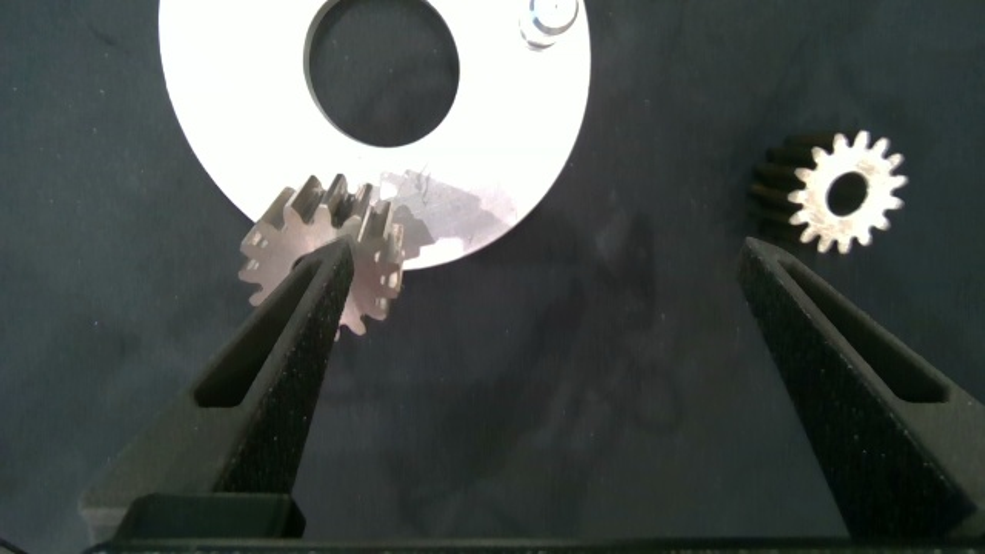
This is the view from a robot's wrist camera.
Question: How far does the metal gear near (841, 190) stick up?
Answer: It's 2.5 centimetres tall.

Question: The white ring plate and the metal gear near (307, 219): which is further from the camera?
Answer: My answer is the white ring plate.

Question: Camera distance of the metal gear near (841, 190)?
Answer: Maybe 17.5 centimetres.

